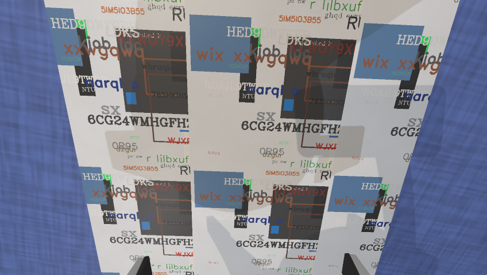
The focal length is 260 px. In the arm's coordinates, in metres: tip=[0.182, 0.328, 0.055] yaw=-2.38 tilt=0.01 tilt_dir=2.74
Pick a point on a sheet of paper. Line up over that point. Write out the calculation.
Sheet of paper: pixel (245, 126)
Spot straight below the gripper: (245, 188)
Offset right in the image ≈ 0.000 m
Offset up in the image ≈ 0.044 m
Image right, in the arm's axes = (cos(yaw), sin(yaw)) = (cos(-2.38), sin(-2.38)) = (-0.724, -0.690)
Image up, in the arm's axes = (-sin(yaw), cos(yaw)) = (0.690, -0.724)
Move = offset right * image right + offset up * image up = 0.000 * (-0.724, -0.690) + 0.044 * (0.690, -0.724) = (0.030, -0.032) m
Goal = tip + move = (0.182, 0.328) + (0.030, -0.032) = (0.212, 0.296) m
Distance to move = sqrt(0.030^2 + (-0.032)^2) = 0.044 m
Lined up before moving (within 0.02 m)? 0.044 >= 0.02, so no
